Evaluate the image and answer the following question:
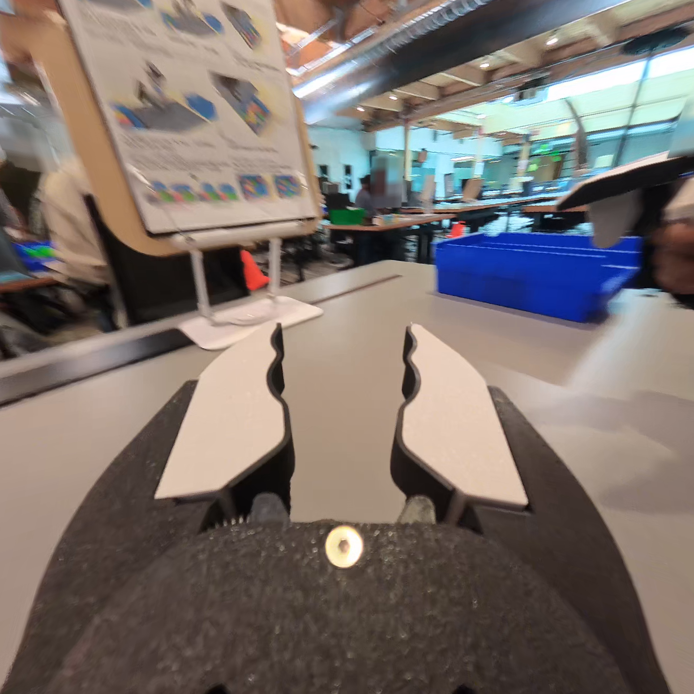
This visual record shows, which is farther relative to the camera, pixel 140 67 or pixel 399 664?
pixel 140 67

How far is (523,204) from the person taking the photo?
13.706 feet

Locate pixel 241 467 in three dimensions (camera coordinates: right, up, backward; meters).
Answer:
(-0.024, -0.027, -0.065)

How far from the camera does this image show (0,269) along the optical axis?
0.81m

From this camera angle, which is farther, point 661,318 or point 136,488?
point 661,318

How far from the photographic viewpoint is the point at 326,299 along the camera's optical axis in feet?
2.09

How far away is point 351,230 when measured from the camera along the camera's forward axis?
2539 mm

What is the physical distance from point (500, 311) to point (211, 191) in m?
0.50

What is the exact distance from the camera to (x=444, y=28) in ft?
11.74

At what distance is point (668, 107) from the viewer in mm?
4273

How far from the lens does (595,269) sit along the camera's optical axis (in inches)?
15.91

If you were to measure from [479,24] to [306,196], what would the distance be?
4.79 metres

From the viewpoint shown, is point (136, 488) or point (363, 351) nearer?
point (136, 488)

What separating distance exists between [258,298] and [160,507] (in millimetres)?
648

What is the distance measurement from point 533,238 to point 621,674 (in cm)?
74.6

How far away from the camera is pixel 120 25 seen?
1.080 feet

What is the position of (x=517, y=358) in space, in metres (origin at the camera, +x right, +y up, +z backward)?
(0.216, -0.014, -0.370)

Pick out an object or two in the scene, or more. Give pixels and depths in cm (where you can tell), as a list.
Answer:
- grey table (338, 394): 32.3 cm
- blue bin (526, 274): 47.6 cm
- orange cone (253, 270)
- white stand (195, 112): 39.0 cm
